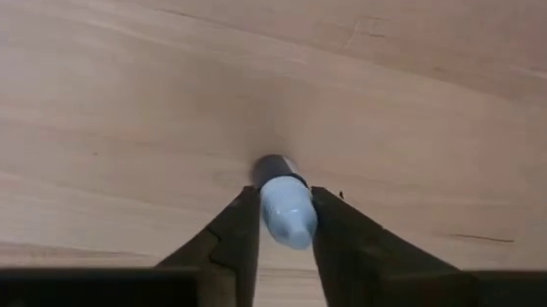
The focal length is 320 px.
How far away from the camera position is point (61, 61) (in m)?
0.10

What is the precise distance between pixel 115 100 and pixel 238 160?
51 millimetres

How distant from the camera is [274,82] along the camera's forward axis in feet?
0.40

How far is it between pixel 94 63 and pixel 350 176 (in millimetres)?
111

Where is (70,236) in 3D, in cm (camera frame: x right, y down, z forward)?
(-8.0, 3.3, 12.1)

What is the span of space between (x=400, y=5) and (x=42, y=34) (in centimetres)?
13.0

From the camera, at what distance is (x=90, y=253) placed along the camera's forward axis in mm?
125

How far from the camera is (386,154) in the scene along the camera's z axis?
0.469ft

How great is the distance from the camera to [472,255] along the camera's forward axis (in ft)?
0.57

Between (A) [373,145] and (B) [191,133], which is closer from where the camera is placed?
(B) [191,133]

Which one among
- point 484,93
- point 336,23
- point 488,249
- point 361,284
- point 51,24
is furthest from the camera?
point 488,249

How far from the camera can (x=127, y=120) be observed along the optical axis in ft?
0.37

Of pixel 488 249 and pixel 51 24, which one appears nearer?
pixel 51 24

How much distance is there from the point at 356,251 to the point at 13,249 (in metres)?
0.13

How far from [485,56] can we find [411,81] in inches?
1.44

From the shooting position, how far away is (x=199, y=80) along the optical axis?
114 mm

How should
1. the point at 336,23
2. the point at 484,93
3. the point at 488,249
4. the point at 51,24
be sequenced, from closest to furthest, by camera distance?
the point at 51,24, the point at 336,23, the point at 484,93, the point at 488,249

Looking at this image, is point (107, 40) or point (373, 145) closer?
point (107, 40)

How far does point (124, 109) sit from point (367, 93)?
9.5 centimetres

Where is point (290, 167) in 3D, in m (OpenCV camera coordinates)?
(0.006, 0.006, 0.128)

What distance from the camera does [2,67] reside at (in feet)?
0.32

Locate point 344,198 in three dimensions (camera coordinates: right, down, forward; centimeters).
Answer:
(1.9, 1.2, 8.8)

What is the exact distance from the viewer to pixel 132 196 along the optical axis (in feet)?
0.40
